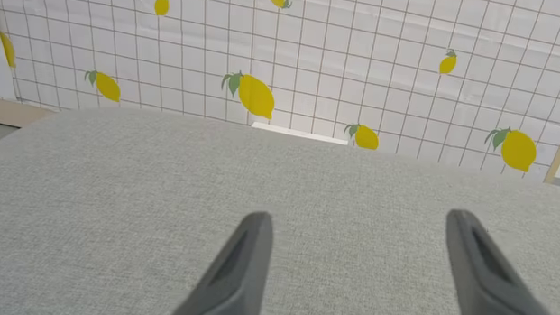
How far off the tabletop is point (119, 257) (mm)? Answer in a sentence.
Its height is 0 millimetres.
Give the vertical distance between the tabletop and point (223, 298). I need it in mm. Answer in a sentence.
It's 134 millimetres up.
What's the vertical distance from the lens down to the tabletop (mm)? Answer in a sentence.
The camera is at 197 millimetres.
